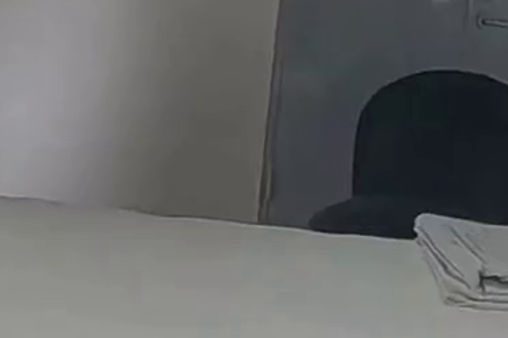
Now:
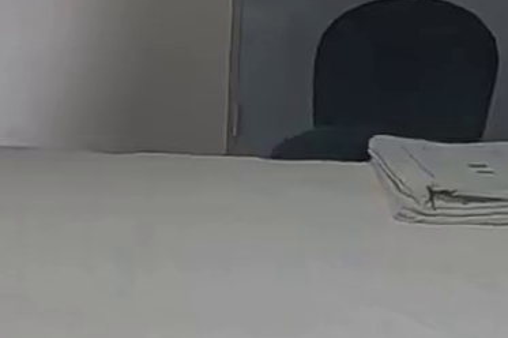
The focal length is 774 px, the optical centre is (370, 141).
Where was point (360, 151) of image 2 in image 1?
[404, 229]
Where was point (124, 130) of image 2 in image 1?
[161, 190]
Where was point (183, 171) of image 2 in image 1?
[227, 238]
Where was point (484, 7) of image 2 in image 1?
out of view
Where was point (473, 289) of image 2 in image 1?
out of view
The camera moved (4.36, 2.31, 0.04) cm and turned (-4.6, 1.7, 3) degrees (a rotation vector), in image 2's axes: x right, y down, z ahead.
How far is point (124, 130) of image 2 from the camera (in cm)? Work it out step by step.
Match in image 1: (161, 190)
Lens distortion: too large to triangulate
Estimated depth ≈ 288.6 cm
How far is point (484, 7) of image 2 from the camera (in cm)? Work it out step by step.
Match in image 1: out of view, so can't triangulate
Estimated depth ≈ 297.4 cm
